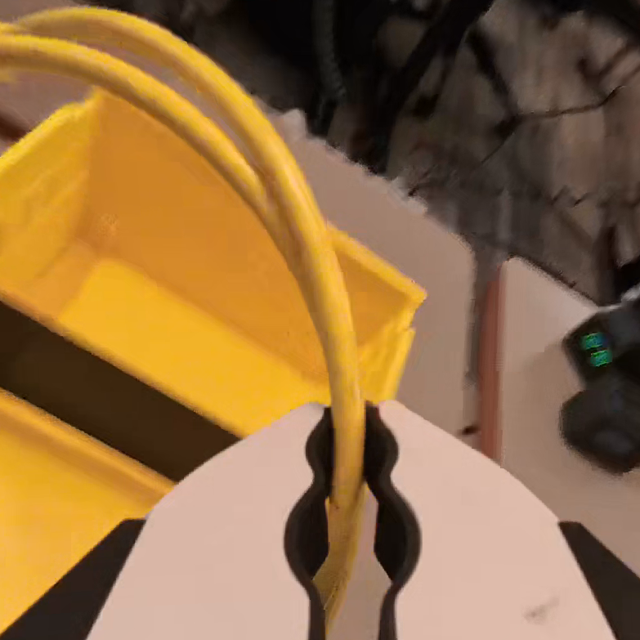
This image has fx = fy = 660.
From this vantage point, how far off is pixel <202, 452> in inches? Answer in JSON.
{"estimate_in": 13.0}
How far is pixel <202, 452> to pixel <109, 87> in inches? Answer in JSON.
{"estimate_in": 8.8}
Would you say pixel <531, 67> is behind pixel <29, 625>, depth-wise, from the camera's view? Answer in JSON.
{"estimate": true}
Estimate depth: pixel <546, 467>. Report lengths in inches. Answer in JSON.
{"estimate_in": 19.8}
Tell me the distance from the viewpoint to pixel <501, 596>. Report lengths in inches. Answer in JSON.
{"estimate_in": 3.0}
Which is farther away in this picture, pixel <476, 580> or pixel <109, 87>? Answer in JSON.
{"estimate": "pixel <109, 87>"}
